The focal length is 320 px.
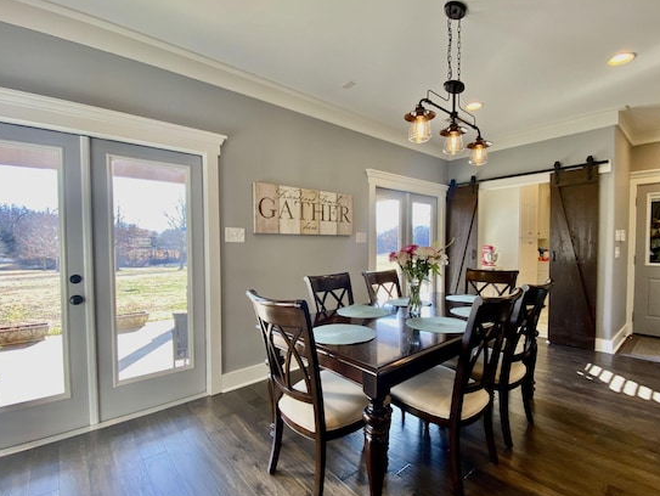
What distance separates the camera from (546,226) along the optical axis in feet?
19.4

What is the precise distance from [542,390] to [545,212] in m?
4.36

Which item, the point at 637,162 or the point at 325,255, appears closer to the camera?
the point at 325,255

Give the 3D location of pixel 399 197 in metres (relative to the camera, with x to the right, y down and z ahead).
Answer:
(0.96, -0.69, 4.44)

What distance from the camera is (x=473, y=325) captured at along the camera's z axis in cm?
148

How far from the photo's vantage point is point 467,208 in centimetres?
479

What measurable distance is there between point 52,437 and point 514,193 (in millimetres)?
6458

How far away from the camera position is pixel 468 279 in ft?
10.3

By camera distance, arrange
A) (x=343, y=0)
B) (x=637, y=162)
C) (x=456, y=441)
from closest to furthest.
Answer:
(x=456, y=441) < (x=343, y=0) < (x=637, y=162)

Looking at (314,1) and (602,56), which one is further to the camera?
(602,56)

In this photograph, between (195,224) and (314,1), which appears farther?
(195,224)

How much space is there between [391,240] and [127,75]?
3.24 m

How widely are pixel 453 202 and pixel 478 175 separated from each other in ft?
1.66

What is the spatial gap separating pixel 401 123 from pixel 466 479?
3537mm

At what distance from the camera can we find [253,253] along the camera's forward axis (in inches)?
117

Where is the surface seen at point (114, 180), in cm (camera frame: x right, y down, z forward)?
(-150, -47, 236)

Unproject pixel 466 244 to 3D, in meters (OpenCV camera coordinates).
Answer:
(2.07, -0.04, 4.83)

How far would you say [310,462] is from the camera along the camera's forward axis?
184 centimetres

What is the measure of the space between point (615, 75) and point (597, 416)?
2822 millimetres

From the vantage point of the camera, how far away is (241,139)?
2.90 metres

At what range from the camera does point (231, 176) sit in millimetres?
2843

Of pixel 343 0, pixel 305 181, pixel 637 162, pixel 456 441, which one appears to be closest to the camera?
pixel 456 441

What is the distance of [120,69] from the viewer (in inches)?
92.7
